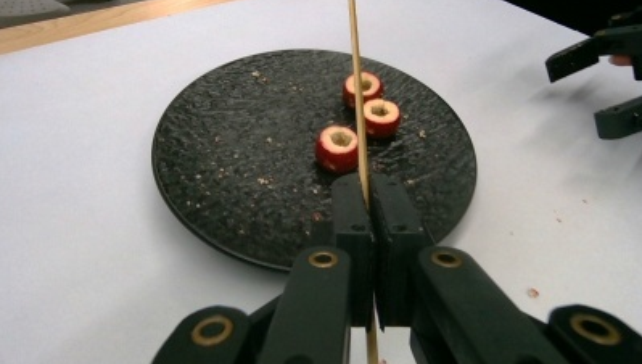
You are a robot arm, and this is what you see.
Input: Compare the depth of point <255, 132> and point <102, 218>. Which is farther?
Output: Point <255, 132>.
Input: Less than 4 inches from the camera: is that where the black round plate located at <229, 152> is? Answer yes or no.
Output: No.
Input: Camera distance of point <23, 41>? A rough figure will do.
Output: 13 inches.
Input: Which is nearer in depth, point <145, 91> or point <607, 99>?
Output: Point <145, 91>.
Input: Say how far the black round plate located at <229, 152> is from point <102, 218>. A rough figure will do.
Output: 3 inches.
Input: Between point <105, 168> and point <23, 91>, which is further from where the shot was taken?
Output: Point <23, 91>.
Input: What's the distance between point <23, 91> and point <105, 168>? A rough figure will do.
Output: 5 inches.
